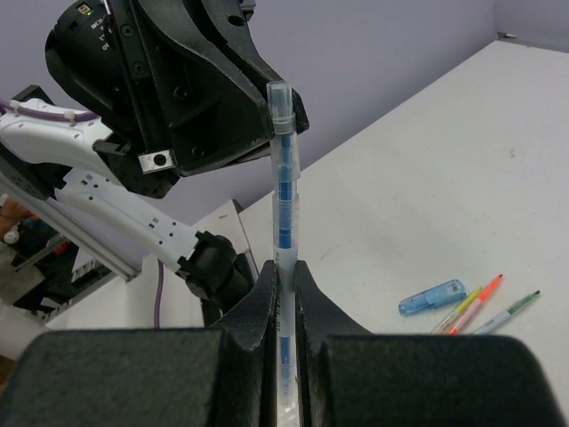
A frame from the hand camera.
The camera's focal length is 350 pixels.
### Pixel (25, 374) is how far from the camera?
3.2 centimeters

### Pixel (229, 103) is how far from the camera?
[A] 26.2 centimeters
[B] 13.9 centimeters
[B] 13.9 centimeters

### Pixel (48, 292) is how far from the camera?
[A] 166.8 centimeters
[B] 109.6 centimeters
[A] 166.8 centimeters

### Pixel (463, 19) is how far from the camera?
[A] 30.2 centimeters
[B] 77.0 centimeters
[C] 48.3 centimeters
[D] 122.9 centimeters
[B] 77.0 centimeters

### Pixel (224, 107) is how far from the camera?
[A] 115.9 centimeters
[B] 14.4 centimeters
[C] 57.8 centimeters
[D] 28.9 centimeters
[B] 14.4 centimeters

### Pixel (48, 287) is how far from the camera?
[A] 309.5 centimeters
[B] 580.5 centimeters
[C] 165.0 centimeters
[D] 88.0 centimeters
[C] 165.0 centimeters

